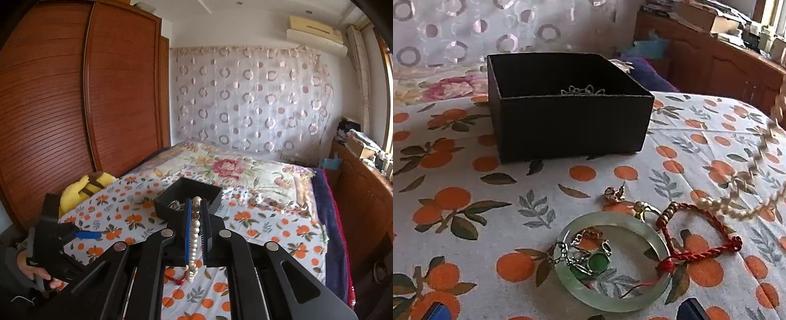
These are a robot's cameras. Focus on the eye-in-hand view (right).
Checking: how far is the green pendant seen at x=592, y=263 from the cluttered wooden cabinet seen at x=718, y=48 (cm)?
Approximately 171.2 centimeters.
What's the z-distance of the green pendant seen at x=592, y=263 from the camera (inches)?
Approximately 6.8 inches.
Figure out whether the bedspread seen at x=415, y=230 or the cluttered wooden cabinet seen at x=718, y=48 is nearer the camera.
The bedspread.
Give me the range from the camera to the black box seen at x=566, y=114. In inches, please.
Approximately 9.3 inches.
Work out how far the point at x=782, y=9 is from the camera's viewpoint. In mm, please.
Approximately 1595 millimeters.
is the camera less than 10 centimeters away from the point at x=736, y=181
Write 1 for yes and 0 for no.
0
